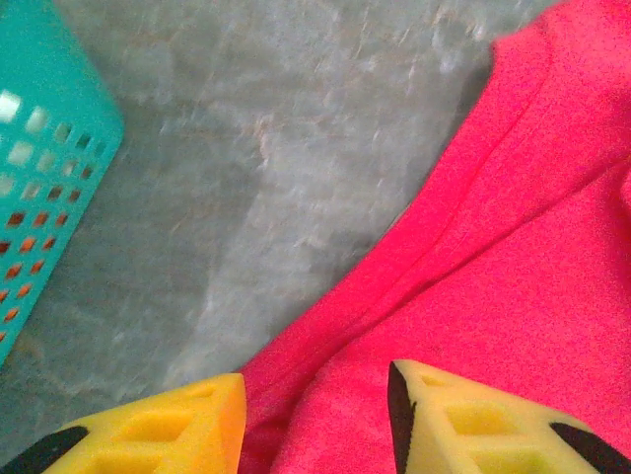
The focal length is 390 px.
Is the spot at (211, 435) less than 20 cm from the camera?
yes
Let me know whether the spot at (153, 263) is farther from the camera than 28 cm.
no
Distance of the red t-shirt at (492, 247) relative to the spot at (89, 382) (centimeters)? Digits only.
18.0
Give the depth of the spot at (618, 121) relative to the camera. Report lengths in centimeters. Digits only.
15.1
What's the camera depth reading for the red t-shirt at (492, 247) (centimeters)? Digits only.
15.4
